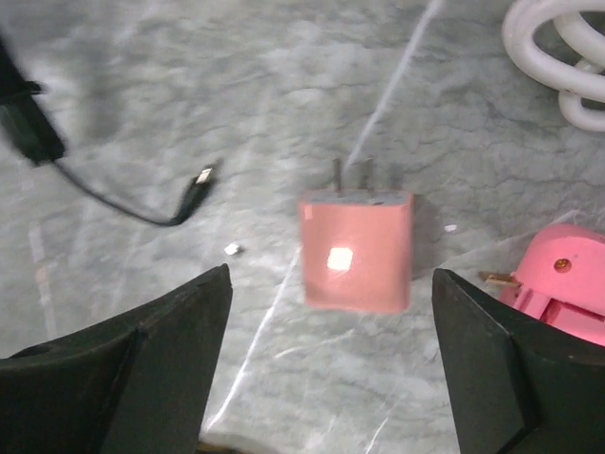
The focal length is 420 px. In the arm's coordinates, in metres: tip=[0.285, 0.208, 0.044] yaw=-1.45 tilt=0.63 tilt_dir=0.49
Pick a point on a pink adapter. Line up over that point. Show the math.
Pink adapter: at (592, 284)
Spot straight below the gripper: (337, 270)
Error right in the picture ≈ 0.090 m
Error up in the picture ≈ -0.002 m
Picture right, in the arm's axes = (cos(yaw), sin(yaw)) = (cos(-1.45), sin(-1.45)) = (0.121, -0.993)
Picture up, in the arm's axes = (-sin(yaw), cos(yaw)) = (0.993, 0.121)
Move = error right × picture right + error up × picture up = 0.090 × (0.121, -0.993) + (-0.002) × (0.993, 0.121) = (0.009, -0.090) m
New position = tip + move = (0.285, 0.208) + (0.009, -0.090) = (0.294, 0.118) m
Distance to move = √(0.009² + (-0.090)²) = 0.090 m
Lined up to begin with (within 0.02 m)? 0.090 ≥ 0.02, so no
